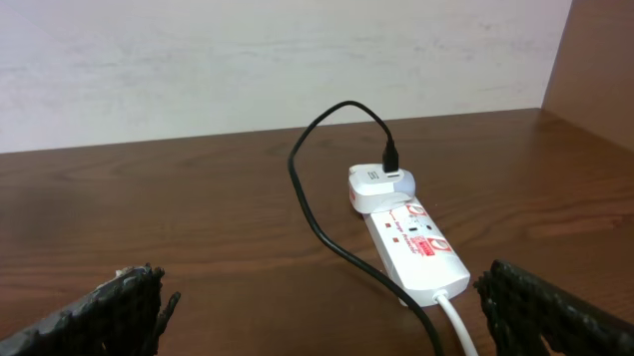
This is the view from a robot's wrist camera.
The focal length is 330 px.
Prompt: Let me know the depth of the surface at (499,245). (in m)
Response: 0.338

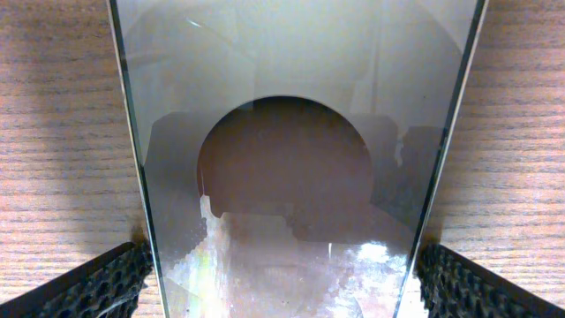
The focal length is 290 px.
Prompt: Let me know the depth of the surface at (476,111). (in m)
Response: 0.075

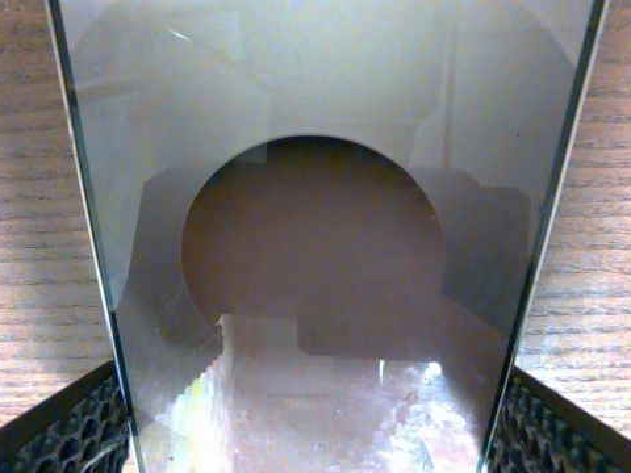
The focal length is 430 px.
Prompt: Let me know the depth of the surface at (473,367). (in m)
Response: 0.083

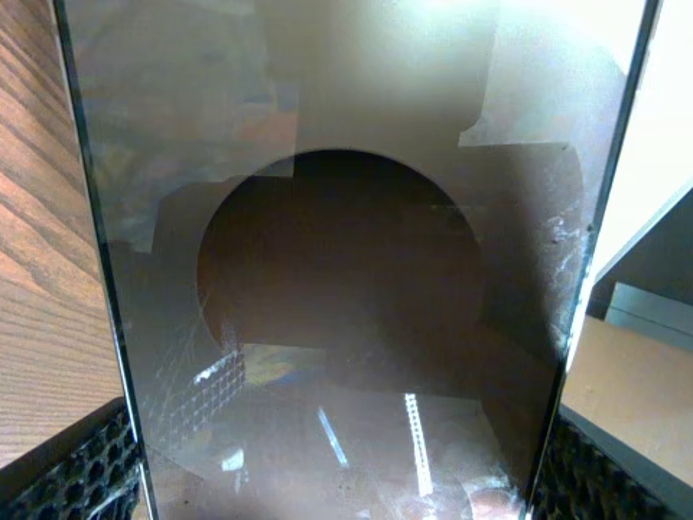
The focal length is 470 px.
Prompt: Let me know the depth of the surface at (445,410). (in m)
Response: 0.083

